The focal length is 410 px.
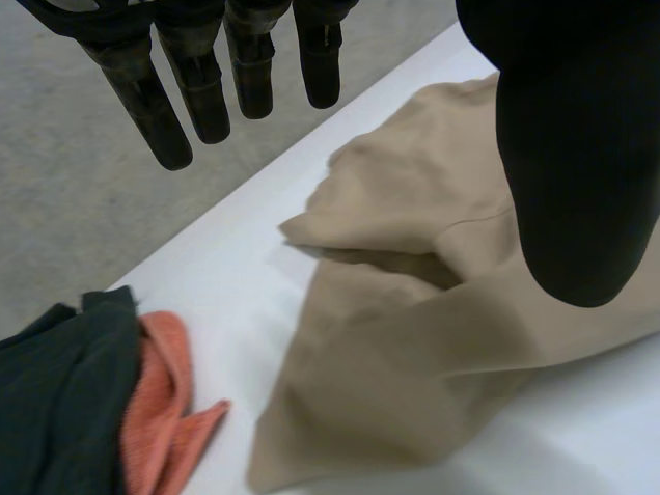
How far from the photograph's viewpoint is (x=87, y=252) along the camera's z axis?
61.6cm

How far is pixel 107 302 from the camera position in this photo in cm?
39.9

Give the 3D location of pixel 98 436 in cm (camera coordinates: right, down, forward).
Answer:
(-14.0, 11.4, 24.3)

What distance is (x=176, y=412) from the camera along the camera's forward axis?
261 mm

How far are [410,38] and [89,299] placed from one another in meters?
0.732

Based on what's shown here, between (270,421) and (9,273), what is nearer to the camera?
(270,421)

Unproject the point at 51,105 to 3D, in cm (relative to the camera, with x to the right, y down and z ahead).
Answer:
(-37.1, -18.9, 54.0)

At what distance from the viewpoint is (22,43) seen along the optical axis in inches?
20.02

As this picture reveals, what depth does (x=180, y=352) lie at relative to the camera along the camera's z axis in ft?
1.035

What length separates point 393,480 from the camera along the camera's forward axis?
0.608 ft

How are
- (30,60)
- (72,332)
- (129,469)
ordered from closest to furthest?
(129,469) < (72,332) < (30,60)

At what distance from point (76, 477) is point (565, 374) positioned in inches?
10.76

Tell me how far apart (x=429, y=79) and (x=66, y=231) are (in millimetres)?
588

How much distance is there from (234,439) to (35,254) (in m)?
0.507

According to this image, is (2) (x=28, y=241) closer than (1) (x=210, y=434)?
No

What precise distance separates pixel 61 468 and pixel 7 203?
1.497ft

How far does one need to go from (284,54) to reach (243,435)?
627mm

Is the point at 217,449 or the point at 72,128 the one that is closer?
the point at 217,449

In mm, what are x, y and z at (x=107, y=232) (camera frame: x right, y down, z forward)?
(-341, -22, 621)

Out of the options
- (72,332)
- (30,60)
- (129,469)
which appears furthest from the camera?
(30,60)

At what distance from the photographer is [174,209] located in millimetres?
662

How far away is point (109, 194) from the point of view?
0.606 meters

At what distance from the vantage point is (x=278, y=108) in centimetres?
70.7
